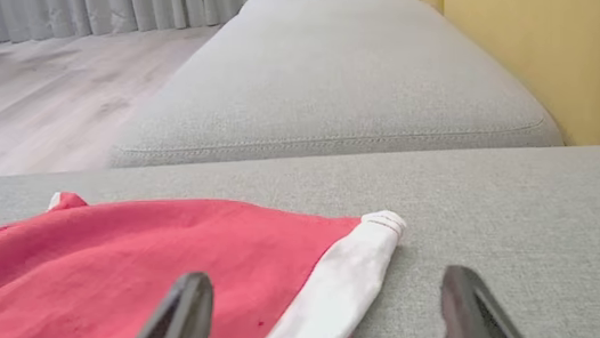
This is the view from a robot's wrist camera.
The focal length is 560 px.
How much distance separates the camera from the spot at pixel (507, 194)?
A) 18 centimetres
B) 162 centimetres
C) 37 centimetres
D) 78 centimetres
C
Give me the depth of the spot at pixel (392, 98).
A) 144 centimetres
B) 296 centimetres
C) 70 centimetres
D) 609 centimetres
C
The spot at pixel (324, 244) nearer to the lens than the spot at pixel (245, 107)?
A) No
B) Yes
B
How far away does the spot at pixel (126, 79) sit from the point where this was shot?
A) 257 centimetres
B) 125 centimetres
A
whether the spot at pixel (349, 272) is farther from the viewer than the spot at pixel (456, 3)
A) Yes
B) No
B
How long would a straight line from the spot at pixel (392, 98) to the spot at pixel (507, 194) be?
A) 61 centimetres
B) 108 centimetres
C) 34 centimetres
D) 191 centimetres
C
